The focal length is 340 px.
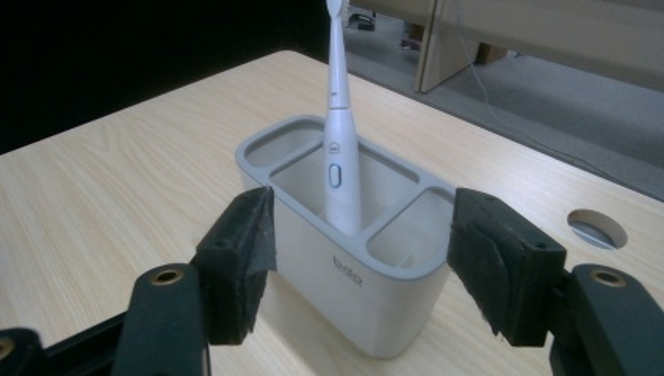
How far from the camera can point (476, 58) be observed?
2130 millimetres

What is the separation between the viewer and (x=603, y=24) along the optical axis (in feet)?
4.004

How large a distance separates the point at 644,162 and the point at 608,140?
169 millimetres

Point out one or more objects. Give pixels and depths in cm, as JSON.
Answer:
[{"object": "toothbrush", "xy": [340, 157], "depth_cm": 22.0}]

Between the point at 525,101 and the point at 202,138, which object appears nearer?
the point at 202,138

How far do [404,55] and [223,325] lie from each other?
7.835ft

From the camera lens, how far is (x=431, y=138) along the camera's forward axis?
1.405 ft

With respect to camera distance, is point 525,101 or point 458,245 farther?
point 525,101

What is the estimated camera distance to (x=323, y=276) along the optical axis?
0.688ft

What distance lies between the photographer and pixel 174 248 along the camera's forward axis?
0.307m

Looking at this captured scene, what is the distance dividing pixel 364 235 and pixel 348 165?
0.061 metres

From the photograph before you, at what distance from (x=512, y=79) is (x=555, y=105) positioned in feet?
1.027

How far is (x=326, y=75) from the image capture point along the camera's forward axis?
54.9 centimetres

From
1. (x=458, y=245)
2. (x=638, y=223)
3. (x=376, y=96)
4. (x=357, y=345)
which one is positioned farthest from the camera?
(x=376, y=96)

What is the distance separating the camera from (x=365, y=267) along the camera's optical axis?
0.164 metres

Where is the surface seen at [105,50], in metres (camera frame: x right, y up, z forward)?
(-0.445, 0.270, 0.665)

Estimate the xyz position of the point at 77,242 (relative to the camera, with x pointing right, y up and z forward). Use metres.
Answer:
(-0.235, -0.050, 0.313)

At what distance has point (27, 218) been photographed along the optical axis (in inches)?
13.10
